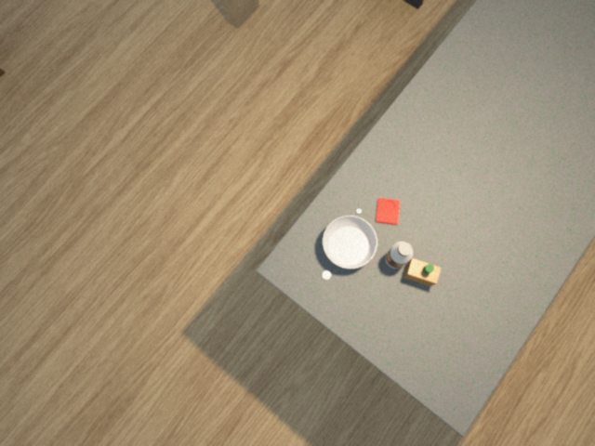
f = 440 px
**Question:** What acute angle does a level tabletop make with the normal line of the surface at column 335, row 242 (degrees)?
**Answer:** 89

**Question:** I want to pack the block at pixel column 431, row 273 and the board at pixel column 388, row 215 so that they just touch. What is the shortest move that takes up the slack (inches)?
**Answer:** 4

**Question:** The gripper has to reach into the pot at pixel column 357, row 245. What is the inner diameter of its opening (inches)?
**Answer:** 5

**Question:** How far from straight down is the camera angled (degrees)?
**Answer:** 15

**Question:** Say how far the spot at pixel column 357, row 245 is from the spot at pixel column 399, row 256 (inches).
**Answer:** 6

